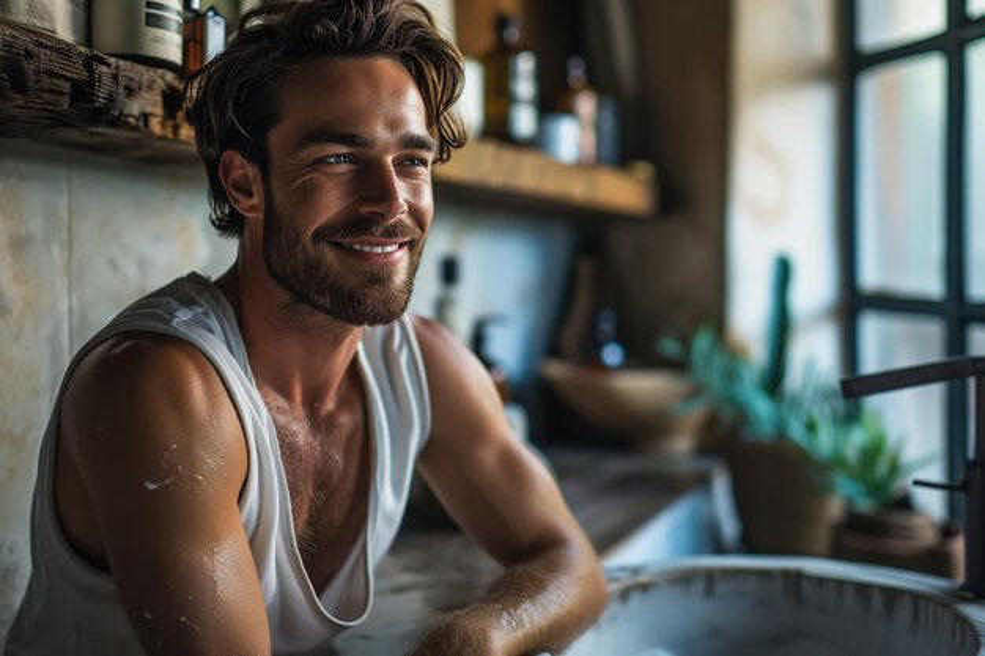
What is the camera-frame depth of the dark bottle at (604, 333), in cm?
217.4
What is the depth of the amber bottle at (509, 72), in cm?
169.3
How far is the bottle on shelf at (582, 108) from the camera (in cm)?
195.6
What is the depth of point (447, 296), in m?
1.67
